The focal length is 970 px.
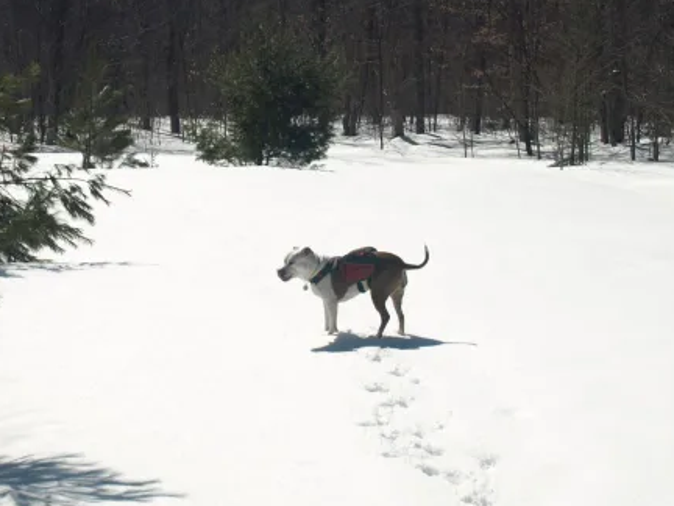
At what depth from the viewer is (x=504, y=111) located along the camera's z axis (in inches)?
1361

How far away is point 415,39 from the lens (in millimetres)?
34300

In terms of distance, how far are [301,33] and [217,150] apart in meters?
10.2

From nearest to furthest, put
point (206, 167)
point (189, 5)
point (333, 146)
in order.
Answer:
point (206, 167) → point (333, 146) → point (189, 5)

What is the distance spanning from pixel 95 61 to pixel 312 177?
5025mm

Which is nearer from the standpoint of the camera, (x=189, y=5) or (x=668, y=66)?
(x=668, y=66)

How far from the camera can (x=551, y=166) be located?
2452 centimetres

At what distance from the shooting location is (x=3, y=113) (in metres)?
5.86

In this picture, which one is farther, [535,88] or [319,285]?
[535,88]

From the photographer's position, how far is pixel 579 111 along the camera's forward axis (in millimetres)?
25161

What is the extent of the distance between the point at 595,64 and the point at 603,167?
3.61 metres

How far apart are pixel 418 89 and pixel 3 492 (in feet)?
101

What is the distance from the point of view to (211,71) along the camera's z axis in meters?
26.6

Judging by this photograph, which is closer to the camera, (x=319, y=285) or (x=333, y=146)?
(x=319, y=285)

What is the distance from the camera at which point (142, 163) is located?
68.0ft

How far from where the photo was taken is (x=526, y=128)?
97.8 ft

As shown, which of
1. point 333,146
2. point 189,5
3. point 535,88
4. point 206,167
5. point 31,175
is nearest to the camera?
point 31,175

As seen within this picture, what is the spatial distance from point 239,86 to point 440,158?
838 cm

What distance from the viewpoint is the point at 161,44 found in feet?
133

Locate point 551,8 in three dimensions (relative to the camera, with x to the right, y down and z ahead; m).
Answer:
(7.28, -8.28, 32.45)

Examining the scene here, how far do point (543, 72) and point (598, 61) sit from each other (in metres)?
1.81

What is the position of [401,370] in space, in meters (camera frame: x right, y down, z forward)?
(0.46, 0.82, 6.84)

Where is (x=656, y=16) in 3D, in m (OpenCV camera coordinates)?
(10.29, -7.62, 30.75)
